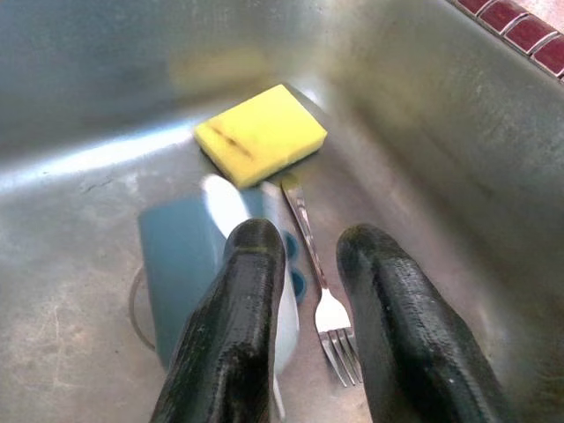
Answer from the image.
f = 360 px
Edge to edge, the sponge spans 0.089 m.
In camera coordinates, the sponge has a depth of 0.288 m.
